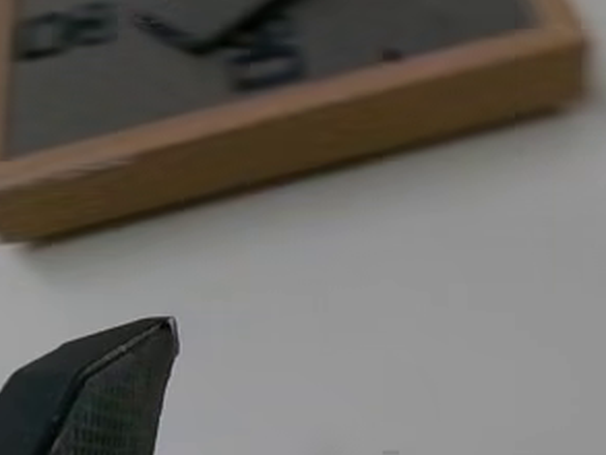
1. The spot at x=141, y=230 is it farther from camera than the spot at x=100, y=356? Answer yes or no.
yes
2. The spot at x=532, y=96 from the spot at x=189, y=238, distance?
9.4 centimeters
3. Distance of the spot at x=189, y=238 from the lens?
20.9 centimeters
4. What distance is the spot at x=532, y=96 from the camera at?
20.4 centimeters
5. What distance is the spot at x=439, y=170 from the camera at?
20.6 centimeters
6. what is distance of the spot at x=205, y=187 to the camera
21.1 centimeters
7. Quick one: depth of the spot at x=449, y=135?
21.2 centimeters
